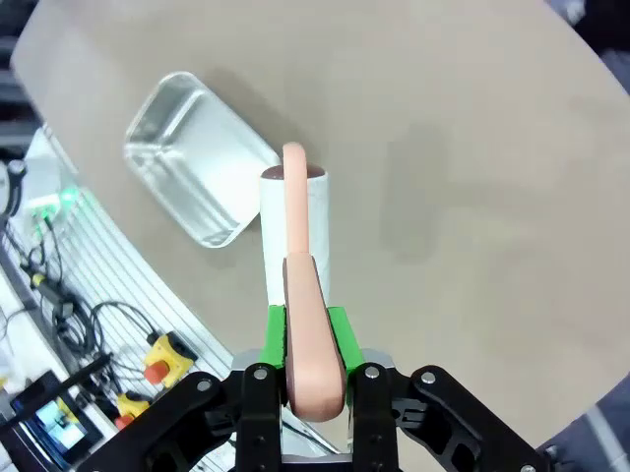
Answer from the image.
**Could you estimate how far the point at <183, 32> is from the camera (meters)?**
approx. 0.391 meters

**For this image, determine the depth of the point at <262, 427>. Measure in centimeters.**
approx. 8.2 centimeters

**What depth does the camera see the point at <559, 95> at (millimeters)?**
approx. 308 millimeters

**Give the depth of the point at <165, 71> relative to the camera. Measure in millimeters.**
approx. 406 millimeters

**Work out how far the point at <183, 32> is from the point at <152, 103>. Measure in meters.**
approx. 0.122 meters

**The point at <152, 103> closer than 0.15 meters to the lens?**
no

